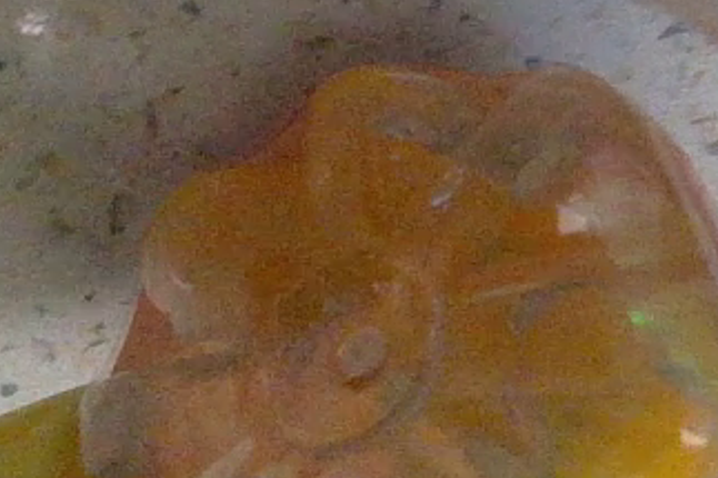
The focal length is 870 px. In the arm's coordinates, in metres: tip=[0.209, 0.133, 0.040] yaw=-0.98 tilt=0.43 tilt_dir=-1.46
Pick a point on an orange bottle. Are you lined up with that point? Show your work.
Orange bottle: pixel (432, 396)
Where the gripper would land: (362, 256)
Error right in the image ≈ -0.005 m (as if seen from straight overhead; perspective puts the point's pixel right of the landing spot)
Error up in the image ≈ 0.024 m (as if seen from straight overhead; perspective puts the point's pixel below the landing spot)
Image right, in the arm's axes = (cos(yaw), sin(yaw)) = (cos(-0.98), sin(-0.98)) = (0.557, -0.830)
Image up, in the arm's axes = (-sin(yaw), cos(yaw)) = (0.830, 0.557)
Move = error right × image right + error up × image up = -0.005 × (0.557, -0.830) + 0.024 × (0.830, 0.557) = (0.017, 0.018) m
Goal = tip + move = (0.209, 0.133) + (0.017, 0.018) = (0.226, 0.151) m
Distance to move = √(0.017² + 0.018²) = 0.025 m
Lined up (within 0.02 m)? 0.025 ≥ 0.02, so no
